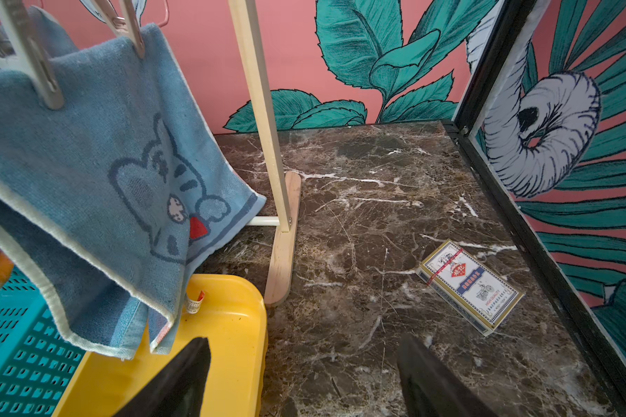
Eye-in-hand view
you need to point at the basket @ (23, 362) - up or down in your camera picture?
down
What's the distance between the gripper's fingertips and the small printed box @ (482, 297) in cm?
25.4
how far do the fingers have to go forward to get to the basket @ (23, 362)
Give it in cm.
5.5
Say whether the arm needs to shift left or right to align with the basket @ (23, 362).
left
